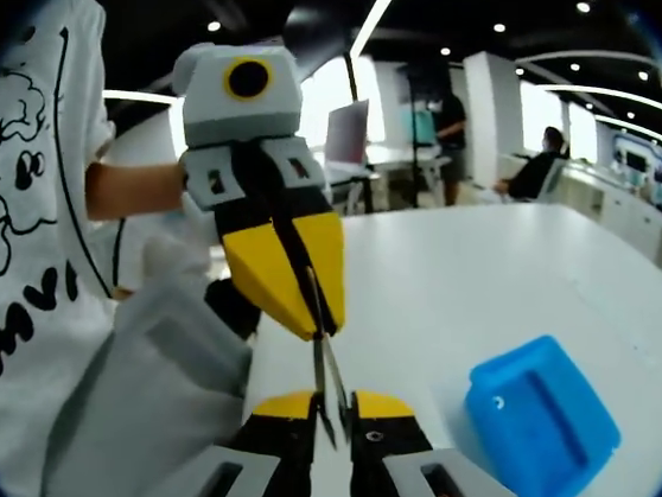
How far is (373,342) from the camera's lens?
305 mm

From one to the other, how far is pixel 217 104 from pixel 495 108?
377.7cm

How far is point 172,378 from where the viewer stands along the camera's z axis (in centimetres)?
23.6

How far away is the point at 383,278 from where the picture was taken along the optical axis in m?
0.44

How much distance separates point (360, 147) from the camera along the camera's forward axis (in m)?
0.72

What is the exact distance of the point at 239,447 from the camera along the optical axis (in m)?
0.05

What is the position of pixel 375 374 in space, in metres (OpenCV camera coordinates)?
(0.051, 0.143, 0.259)

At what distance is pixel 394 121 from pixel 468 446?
3.95 metres

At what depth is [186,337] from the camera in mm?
259

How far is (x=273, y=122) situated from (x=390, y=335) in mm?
283

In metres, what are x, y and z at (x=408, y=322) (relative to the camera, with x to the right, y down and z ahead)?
(0.109, 0.102, 0.330)

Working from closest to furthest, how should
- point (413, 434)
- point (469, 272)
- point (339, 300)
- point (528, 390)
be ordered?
point (413, 434), point (339, 300), point (528, 390), point (469, 272)

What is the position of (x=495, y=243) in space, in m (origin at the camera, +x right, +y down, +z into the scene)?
(0.383, -0.018, 0.497)

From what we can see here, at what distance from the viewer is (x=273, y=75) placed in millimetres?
120

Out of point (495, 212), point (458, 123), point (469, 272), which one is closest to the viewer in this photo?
point (469, 272)

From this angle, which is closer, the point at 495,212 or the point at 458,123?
the point at 495,212

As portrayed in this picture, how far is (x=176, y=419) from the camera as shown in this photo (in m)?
0.20

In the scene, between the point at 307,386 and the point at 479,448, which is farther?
the point at 307,386

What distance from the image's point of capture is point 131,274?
0.58m

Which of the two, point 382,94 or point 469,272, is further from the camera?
point 382,94

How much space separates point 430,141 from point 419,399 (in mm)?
1701

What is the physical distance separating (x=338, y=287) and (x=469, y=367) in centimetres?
25.4

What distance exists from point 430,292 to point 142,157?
5.01 m
